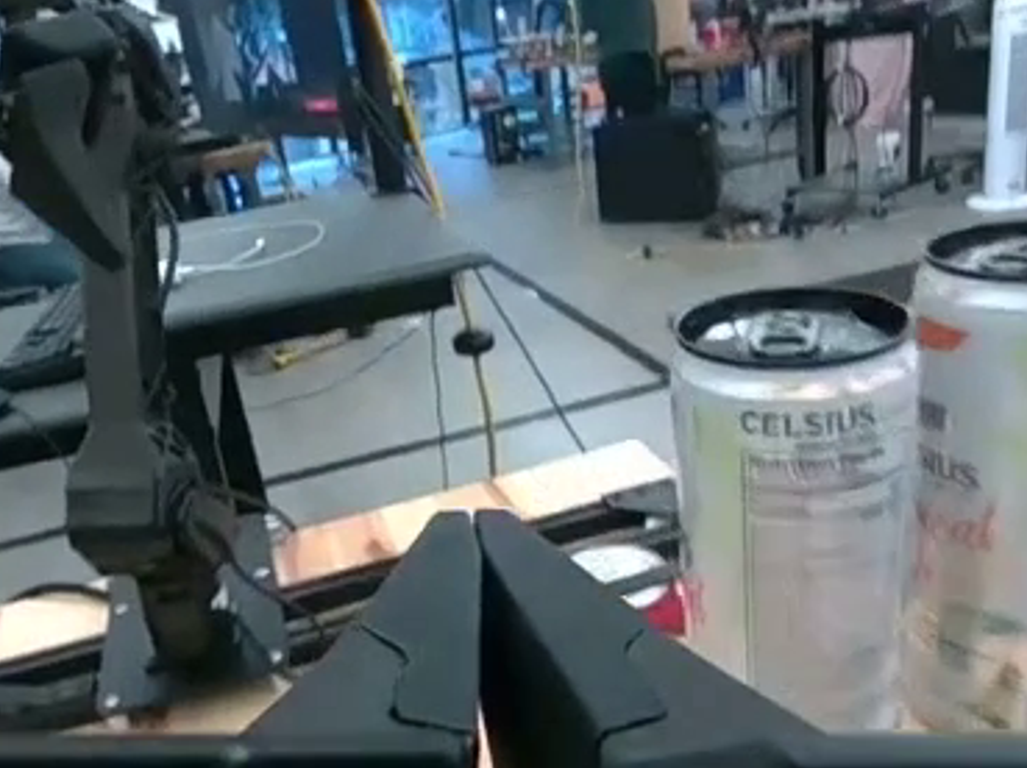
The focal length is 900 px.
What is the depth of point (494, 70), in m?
5.728
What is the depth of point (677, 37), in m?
4.720
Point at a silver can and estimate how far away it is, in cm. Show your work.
Pixel: (797, 360)
Edges: (683, 510), (908, 510)
Size in pixels = 908 − 683 = 225 px
Actual size ≈ 5.4 cm
Distance = focal length × actual size / size in pixels = 900 × 5.4 / 225 = 21.6 cm
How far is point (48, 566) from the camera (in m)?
2.510
